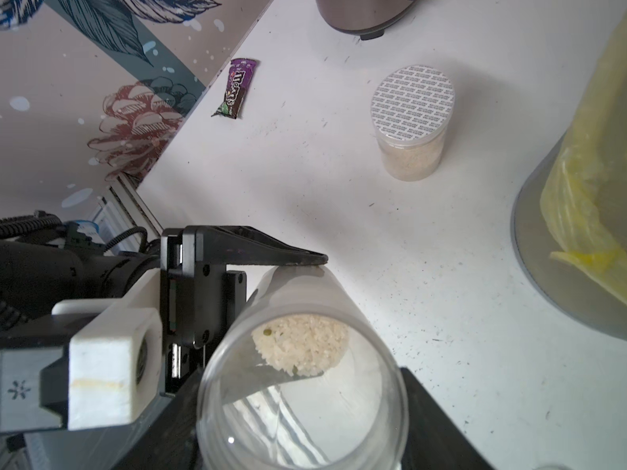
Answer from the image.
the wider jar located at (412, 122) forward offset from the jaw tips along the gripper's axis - 9 inches
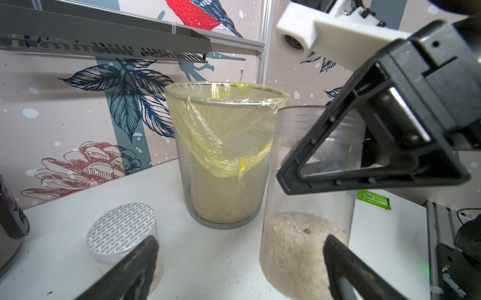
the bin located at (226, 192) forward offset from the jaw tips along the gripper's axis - 8 inches
